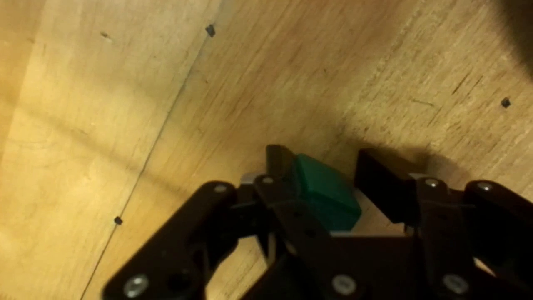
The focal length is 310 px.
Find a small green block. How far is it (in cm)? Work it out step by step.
Position in the image: (325, 187)
Edge pixels: (297, 154), (353, 226)
Size in the image = sqrt((353 - 297)**2 + (226 - 154)**2) = 91 px
Real size ~ 4.5 cm
Distance = focal length * real size / size in the image = 310 * 4.5 / 91 = 15.3 cm
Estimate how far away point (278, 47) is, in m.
0.158
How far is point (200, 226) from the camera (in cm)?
9.6
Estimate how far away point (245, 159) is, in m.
0.177
